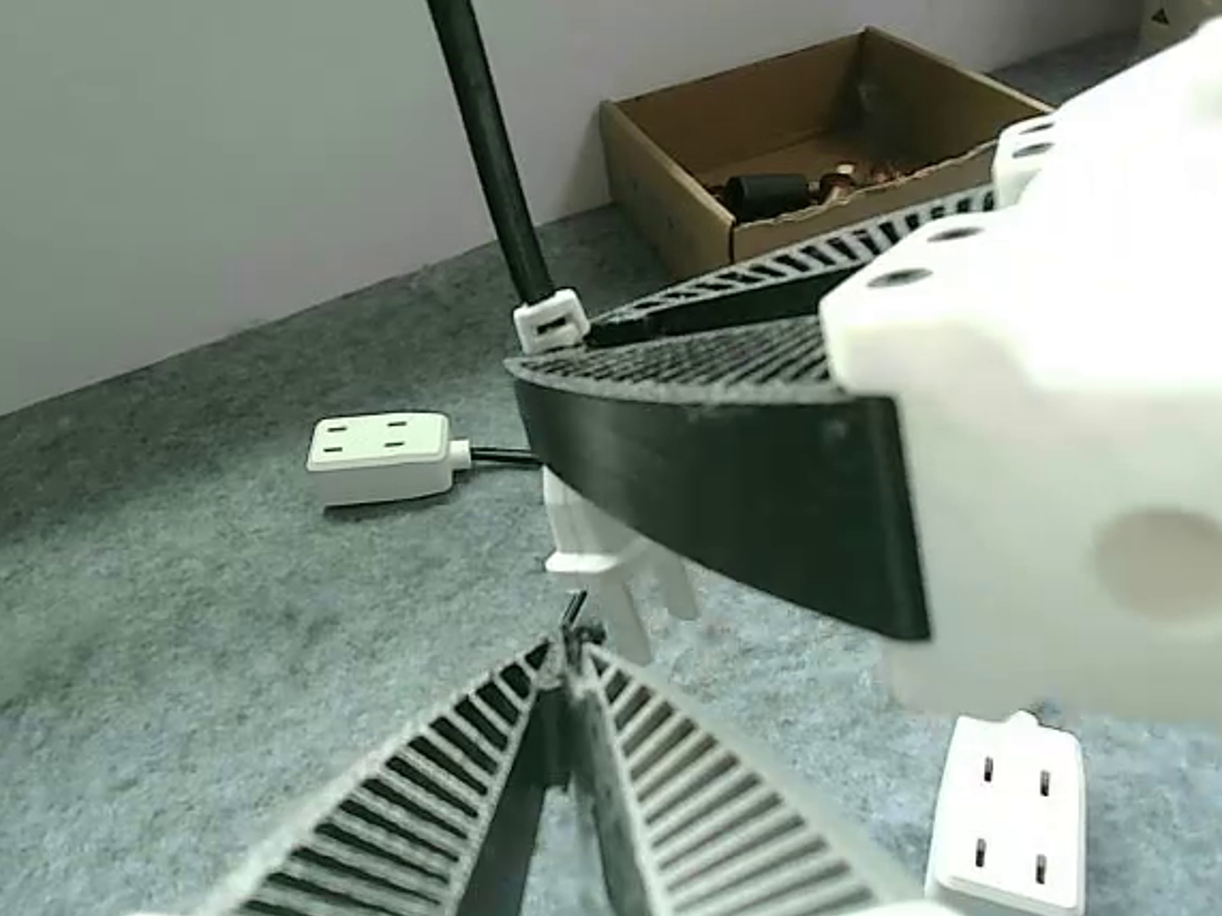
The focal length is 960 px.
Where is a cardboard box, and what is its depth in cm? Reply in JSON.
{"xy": [863, 97], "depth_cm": 50.0}
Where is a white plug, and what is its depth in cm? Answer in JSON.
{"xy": [1006, 861], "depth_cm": 20.3}
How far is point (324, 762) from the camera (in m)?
0.270
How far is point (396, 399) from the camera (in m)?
0.398
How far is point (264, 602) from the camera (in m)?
0.322
